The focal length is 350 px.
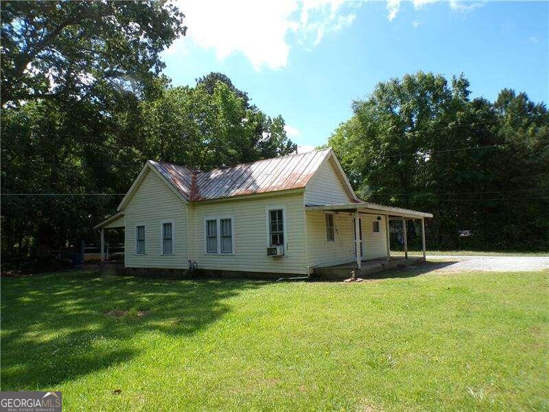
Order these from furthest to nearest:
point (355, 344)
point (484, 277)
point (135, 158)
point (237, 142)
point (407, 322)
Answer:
point (237, 142) > point (135, 158) > point (484, 277) > point (407, 322) > point (355, 344)

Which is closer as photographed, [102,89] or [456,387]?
[456,387]

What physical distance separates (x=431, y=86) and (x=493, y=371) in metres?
33.9

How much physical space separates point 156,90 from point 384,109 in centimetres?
2350

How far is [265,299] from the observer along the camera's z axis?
8.92 m

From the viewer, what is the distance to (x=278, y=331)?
5.88 metres

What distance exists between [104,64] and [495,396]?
810 inches

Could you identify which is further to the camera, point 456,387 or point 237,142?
point 237,142

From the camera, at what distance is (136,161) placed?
79.7 ft

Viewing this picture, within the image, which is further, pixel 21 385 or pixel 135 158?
pixel 135 158

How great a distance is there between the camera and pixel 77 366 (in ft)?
15.6

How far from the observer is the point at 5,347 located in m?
5.83

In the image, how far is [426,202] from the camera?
3048cm

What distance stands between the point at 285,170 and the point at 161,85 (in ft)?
40.2

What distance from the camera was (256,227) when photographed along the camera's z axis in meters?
13.7

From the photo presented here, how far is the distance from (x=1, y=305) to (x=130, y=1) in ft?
44.2

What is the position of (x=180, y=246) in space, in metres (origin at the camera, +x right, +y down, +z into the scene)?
(-4.22, 1.81, 15.69)

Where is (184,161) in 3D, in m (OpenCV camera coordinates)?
(-7.33, -3.60, 28.28)

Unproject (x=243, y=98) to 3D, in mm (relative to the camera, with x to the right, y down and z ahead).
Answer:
(-3862, -13582, 44031)

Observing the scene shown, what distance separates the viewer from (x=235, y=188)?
14.7 m

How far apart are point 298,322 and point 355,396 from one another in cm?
292

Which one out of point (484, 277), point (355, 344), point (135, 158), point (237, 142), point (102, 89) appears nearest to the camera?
point (355, 344)

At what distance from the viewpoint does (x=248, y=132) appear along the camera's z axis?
36219mm
